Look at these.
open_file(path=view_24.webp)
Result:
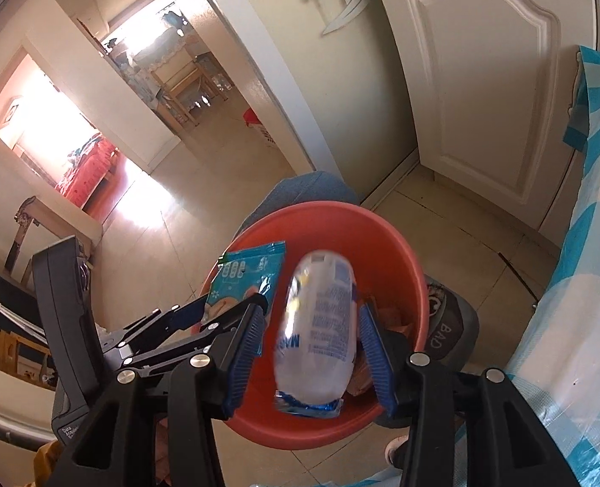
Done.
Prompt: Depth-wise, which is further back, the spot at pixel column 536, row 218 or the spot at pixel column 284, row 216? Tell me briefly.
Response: The spot at pixel column 536, row 218 sits farther back.

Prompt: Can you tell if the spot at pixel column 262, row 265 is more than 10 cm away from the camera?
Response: Yes.

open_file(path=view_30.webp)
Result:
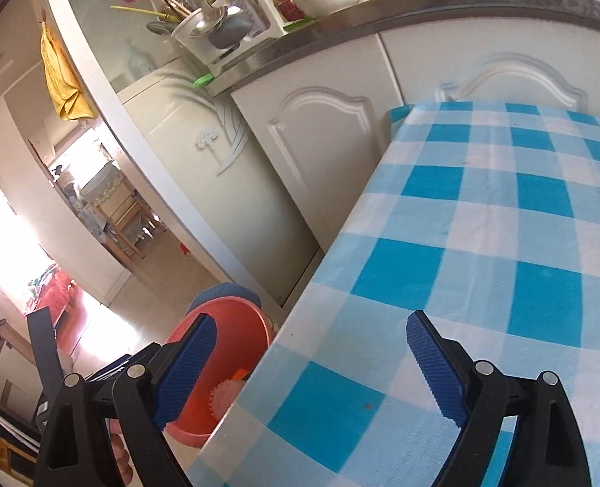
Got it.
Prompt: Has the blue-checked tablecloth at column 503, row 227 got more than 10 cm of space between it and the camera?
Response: Yes.

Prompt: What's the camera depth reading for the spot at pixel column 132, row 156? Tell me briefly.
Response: It's about 46.9 cm away.

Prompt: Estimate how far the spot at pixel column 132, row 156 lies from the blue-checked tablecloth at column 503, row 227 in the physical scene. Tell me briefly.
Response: ~64.2 cm

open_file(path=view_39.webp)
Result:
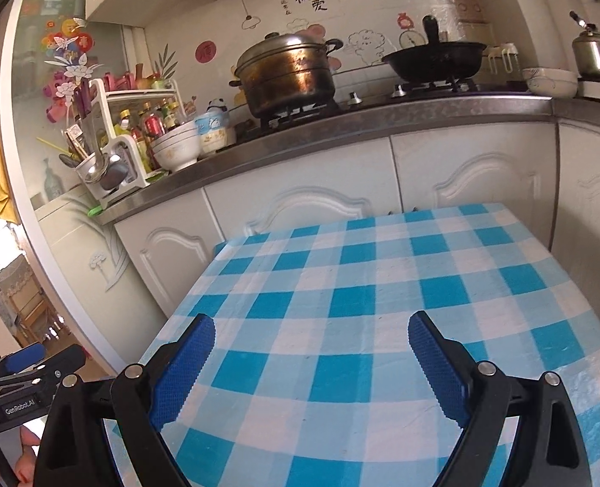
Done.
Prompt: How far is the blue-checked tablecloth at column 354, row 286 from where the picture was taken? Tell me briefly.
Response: About 33.5 cm.

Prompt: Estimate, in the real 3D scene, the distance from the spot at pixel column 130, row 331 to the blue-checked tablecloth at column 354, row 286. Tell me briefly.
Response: They're about 83.1 cm apart.

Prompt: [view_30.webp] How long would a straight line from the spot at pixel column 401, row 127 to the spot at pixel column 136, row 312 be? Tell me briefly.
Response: Roughly 196.6 cm in a straight line.

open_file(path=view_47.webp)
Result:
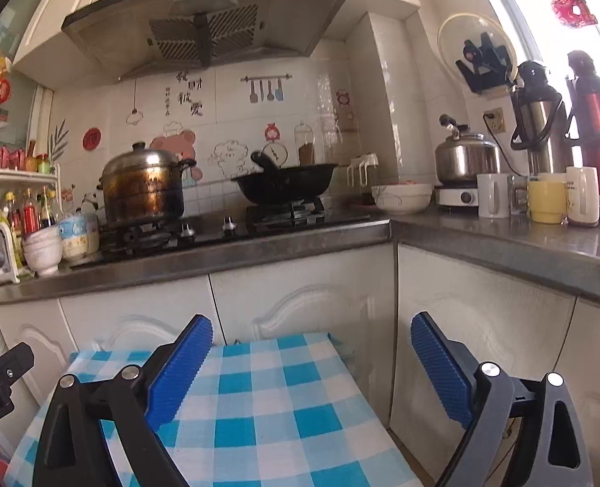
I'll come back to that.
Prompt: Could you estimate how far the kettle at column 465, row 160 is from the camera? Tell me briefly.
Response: Roughly 54.5 cm.

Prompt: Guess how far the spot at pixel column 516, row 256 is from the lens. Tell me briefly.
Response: About 24.8 cm.

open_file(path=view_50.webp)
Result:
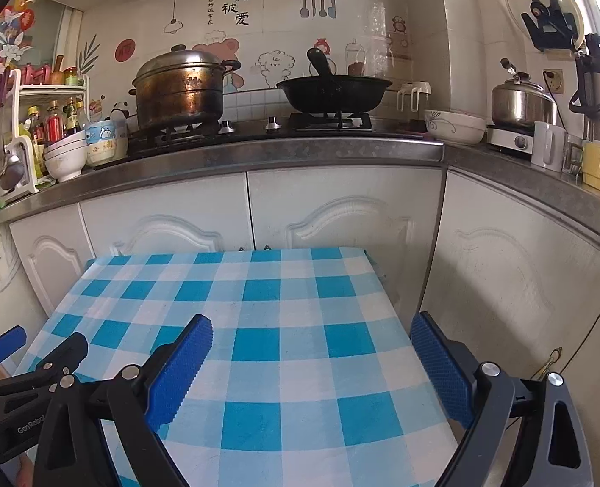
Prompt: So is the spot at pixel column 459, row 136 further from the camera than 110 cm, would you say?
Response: No.

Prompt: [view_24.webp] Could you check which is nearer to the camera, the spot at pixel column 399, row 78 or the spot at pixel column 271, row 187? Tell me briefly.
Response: Should be the spot at pixel column 399, row 78.

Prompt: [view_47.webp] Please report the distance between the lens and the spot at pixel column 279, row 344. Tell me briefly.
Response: It's roughly 50.0 cm from the lens.

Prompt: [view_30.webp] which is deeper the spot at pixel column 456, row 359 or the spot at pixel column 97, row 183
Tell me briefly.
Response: My answer is the spot at pixel column 97, row 183.

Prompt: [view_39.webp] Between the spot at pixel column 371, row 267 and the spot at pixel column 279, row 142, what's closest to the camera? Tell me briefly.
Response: The spot at pixel column 371, row 267 is closest.

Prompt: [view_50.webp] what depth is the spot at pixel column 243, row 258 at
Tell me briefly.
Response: The spot at pixel column 243, row 258 sits about 48.4 cm away.

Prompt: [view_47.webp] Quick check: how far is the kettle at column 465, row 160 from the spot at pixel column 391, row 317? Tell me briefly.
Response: It comes to 45.0 cm.

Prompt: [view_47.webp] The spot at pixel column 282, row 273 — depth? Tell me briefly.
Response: 52.5 cm from the camera.

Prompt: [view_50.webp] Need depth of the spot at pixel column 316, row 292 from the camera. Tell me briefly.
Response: The spot at pixel column 316, row 292 sits about 39.0 cm away.

